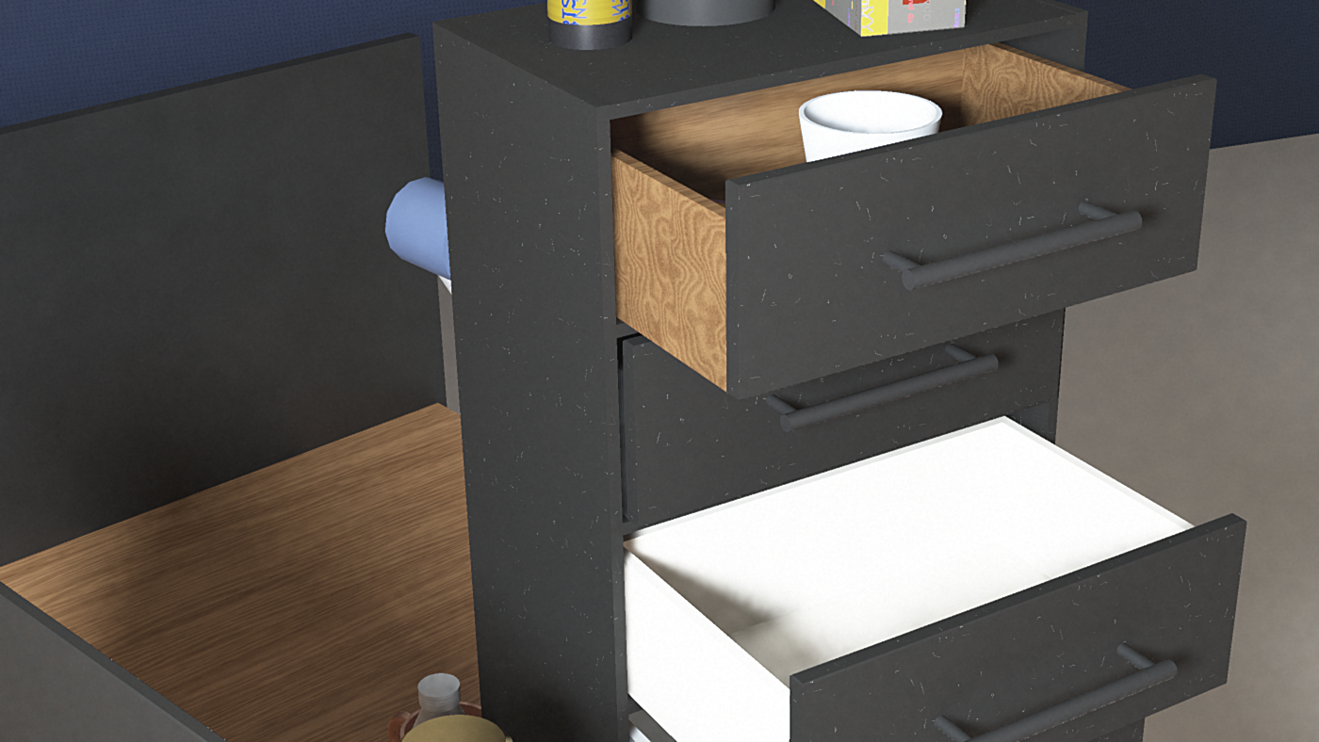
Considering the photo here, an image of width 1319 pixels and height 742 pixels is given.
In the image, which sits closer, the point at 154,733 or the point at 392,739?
the point at 154,733

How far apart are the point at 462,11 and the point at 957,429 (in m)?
3.487

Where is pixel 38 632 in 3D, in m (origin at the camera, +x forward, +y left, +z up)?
(0.954, 0.306, -0.129)

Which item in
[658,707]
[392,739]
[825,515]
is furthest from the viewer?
[392,739]

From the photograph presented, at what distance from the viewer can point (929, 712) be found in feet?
3.523

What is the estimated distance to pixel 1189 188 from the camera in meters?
1.118

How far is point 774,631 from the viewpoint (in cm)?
127.1

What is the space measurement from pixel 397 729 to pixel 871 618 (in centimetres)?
45.4

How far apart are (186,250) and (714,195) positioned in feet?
2.854

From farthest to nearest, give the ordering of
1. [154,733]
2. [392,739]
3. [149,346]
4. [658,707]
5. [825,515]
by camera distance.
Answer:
[149,346] → [392,739] → [825,515] → [658,707] → [154,733]

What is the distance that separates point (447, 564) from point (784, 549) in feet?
2.229

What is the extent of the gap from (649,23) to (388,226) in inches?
20.44

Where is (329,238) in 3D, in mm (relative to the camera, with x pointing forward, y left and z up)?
(2031, 346, 139)

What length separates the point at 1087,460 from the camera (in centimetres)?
379.7

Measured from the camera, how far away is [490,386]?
1.257m

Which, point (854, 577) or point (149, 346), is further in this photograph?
point (149, 346)

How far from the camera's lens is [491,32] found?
117.7 cm

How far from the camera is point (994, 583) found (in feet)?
4.330

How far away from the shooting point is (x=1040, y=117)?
1.040 m

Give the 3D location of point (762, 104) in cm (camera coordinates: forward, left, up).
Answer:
(120.4, -6.4, 16.6)

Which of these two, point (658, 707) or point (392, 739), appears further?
point (392, 739)

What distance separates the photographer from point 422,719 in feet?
4.577

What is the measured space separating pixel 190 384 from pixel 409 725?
603mm
